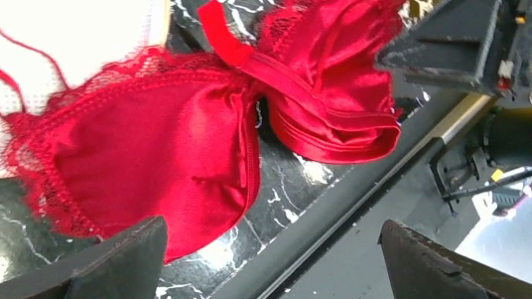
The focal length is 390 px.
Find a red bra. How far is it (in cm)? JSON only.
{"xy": [154, 138], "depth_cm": 23.6}
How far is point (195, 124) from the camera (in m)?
0.244
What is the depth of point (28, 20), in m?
0.217
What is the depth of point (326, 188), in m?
0.334
